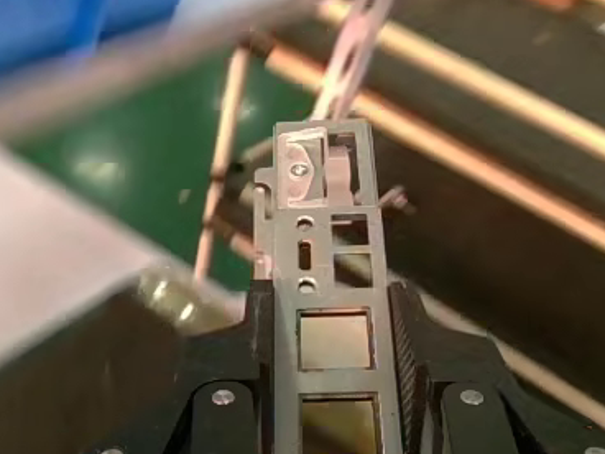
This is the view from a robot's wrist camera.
point (x=17, y=451) camera range:
45 centimeters
depth of point (x=290, y=259):
17 centimeters
lens-to-point (x=426, y=137) distance:
109 centimeters
camera depth of point (x=132, y=262):
81 centimeters
point (x=387, y=55) compared to point (x=569, y=362), nearer:
point (x=387, y=55)
depth of point (x=589, y=140):
97 centimeters
distance point (x=387, y=55) to point (x=589, y=140):
33 centimeters
